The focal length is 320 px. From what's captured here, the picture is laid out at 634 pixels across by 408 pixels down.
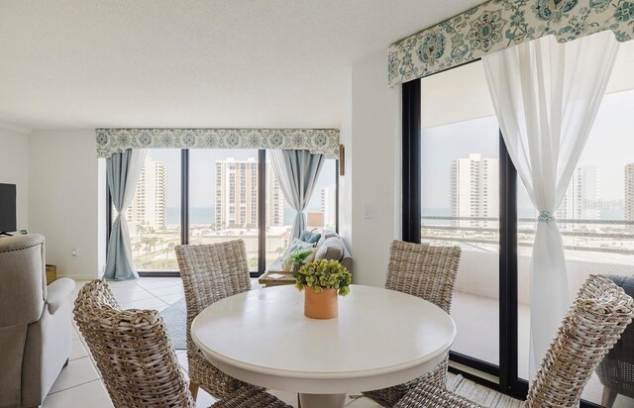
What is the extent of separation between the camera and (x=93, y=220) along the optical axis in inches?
204

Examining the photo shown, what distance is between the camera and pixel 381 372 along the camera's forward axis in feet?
3.05

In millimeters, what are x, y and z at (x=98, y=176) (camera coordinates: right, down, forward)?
(-3500, -437, 5195)

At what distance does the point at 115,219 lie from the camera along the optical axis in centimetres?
533

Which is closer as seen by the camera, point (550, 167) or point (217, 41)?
point (550, 167)

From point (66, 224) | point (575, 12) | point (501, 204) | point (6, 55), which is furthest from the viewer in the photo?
point (66, 224)

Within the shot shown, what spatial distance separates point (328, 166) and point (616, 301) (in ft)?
16.1

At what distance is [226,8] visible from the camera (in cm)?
199

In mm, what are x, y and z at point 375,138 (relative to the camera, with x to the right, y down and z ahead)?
(481, -538, 2648)

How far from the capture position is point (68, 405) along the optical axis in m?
2.01

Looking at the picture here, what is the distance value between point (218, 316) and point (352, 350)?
591 mm

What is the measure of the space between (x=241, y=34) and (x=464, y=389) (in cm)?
285

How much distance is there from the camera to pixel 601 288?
3.26ft

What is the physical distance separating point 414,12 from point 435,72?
1.43ft

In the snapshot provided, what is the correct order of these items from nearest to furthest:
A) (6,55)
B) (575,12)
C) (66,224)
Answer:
1. (575,12)
2. (6,55)
3. (66,224)

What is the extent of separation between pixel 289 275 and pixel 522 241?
82.7 inches

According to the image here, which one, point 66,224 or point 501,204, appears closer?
point 501,204

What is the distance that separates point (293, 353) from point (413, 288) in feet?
3.38

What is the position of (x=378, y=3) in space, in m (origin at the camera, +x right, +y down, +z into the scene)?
(0.37, -1.20, 1.93)

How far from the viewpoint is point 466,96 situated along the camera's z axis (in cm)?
236

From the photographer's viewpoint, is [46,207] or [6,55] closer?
[6,55]

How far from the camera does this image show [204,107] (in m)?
4.07

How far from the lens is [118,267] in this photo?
17.0 feet
